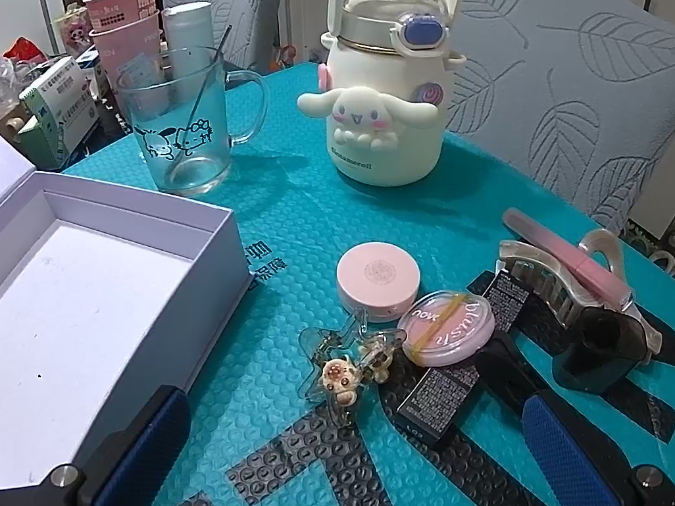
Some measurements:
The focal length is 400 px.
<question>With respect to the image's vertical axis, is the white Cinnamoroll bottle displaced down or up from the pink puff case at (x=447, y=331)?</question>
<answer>up</answer>
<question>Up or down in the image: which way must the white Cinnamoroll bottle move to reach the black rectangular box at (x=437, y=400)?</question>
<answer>down</answer>
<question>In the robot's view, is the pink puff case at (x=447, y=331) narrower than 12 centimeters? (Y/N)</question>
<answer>Y</answer>
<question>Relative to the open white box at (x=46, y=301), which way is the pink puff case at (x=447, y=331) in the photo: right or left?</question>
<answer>right</answer>
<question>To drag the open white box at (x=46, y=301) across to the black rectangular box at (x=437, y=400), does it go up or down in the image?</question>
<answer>down</answer>
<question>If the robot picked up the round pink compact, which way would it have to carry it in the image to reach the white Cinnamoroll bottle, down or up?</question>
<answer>up</answer>
